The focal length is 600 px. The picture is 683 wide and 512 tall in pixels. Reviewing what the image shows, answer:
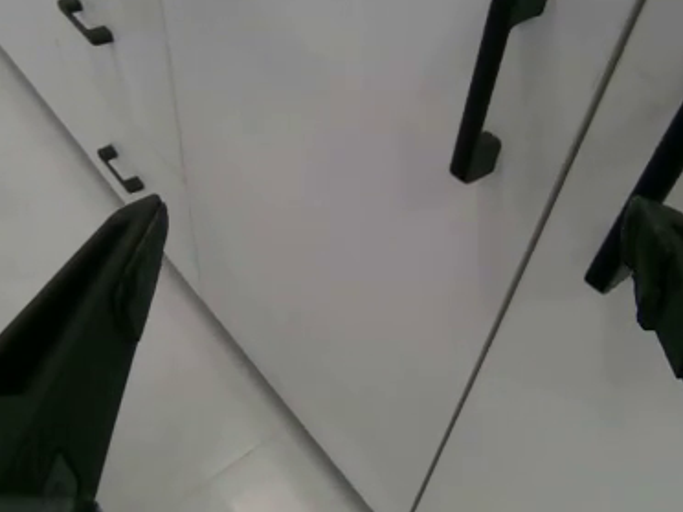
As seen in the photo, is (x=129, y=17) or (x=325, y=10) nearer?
(x=325, y=10)

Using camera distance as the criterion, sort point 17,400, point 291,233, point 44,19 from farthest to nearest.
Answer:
point 44,19
point 291,233
point 17,400

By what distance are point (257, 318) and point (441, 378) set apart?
1.048 feet

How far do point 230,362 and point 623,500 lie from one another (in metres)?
0.60

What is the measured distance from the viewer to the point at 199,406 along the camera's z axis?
0.80 m

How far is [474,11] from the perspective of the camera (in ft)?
0.83

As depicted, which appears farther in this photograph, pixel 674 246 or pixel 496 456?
pixel 496 456

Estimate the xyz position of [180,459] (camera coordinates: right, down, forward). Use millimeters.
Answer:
(-201, 255, 764)

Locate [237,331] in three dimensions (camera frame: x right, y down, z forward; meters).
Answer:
(-0.131, 0.095, 0.766)

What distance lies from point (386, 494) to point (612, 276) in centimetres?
45.0

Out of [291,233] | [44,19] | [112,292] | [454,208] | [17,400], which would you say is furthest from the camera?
[44,19]

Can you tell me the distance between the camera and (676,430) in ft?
0.87

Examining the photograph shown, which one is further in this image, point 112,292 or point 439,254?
point 439,254

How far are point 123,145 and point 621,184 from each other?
71.1 centimetres

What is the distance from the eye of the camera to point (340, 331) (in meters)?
0.53

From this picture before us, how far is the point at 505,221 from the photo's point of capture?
0.29 metres

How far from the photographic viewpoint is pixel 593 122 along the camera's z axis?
23.0 cm

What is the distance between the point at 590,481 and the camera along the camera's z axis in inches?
13.04

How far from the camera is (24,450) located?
70 millimetres

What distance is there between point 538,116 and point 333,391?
419mm

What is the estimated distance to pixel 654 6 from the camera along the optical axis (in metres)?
0.19

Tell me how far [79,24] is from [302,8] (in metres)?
0.42

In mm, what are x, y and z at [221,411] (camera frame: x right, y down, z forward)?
(-157, 204, 797)
